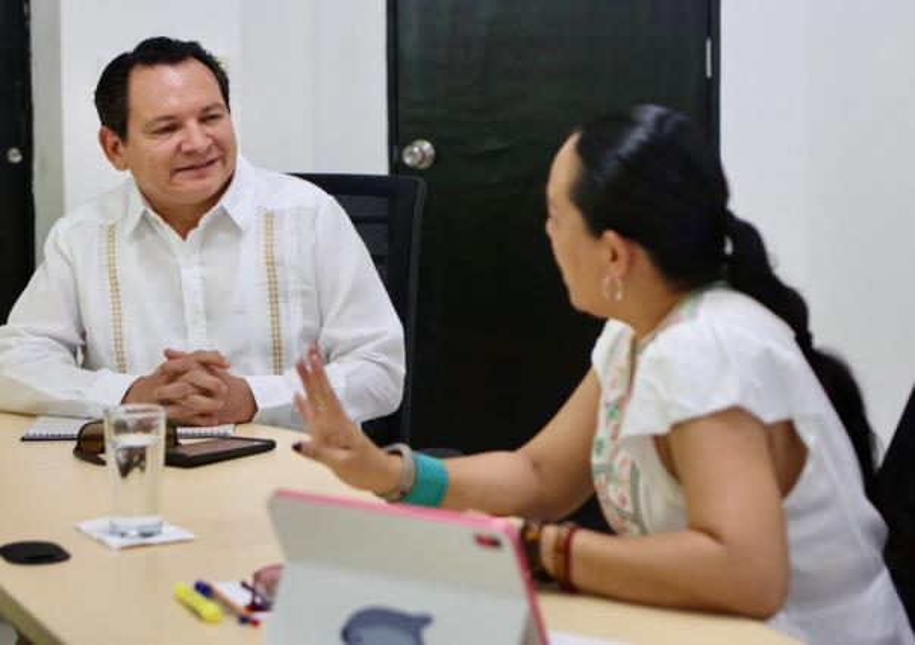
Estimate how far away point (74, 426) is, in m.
1.97
